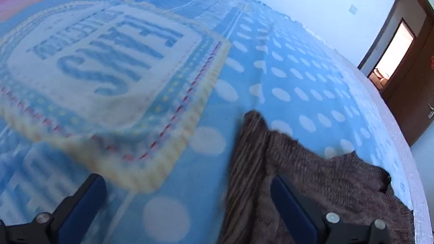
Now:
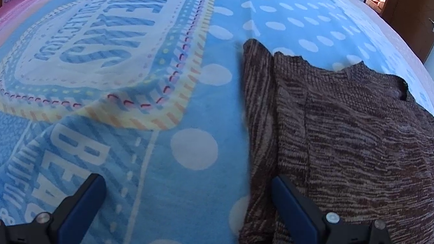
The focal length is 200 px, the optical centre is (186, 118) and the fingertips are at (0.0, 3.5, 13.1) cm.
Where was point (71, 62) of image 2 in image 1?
[66, 73]
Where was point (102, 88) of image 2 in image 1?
[89, 119]
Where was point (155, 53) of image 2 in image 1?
[154, 97]
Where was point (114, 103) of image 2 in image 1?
[97, 145]
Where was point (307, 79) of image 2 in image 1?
[296, 167]
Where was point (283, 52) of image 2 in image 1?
[280, 129]
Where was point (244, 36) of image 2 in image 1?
[248, 101]
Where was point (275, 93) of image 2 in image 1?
[261, 182]
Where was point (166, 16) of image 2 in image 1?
[177, 53]
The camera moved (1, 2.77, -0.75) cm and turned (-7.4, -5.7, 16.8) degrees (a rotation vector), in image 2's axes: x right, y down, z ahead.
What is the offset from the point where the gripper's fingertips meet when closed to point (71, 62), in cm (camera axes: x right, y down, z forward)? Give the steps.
In image 1: (66, 73)
Lens distortion: too large to triangulate
Depth by eye ≈ 18.0 cm
Right of the camera ≈ -12.2 cm
Down from the camera ≈ -6.0 cm
From the fingertips = (right, down, depth) − fingertips = (-12.2, -6.0, 18.0) − (0.0, 3.5, 13.1) = (-12.2, -9.5, 4.9) cm
Would the fingertips close on that exact spot? no
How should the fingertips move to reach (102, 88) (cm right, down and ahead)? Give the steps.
In image 1: (89, 119)
Lens distortion: too large to triangulate
Depth by eye ≈ 15.4 cm
Right of the camera ≈ -6.9 cm
Down from the camera ≈ -2.6 cm
From the fingertips = (right, down, depth) − fingertips = (-6.9, -2.6, 15.4) − (0.0, 3.5, 13.1) = (-6.9, -6.1, 2.3) cm
Would the fingertips close on that exact spot? no
